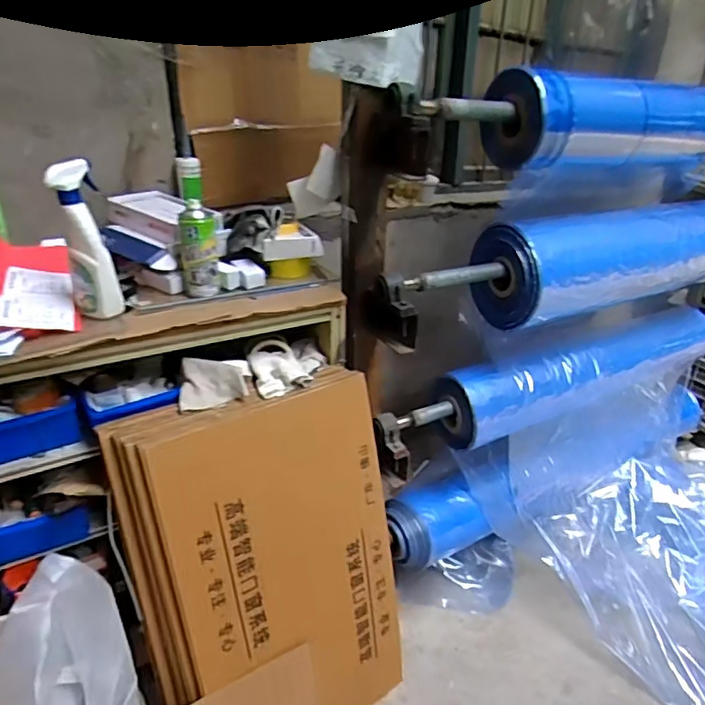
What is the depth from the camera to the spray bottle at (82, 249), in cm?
92.3
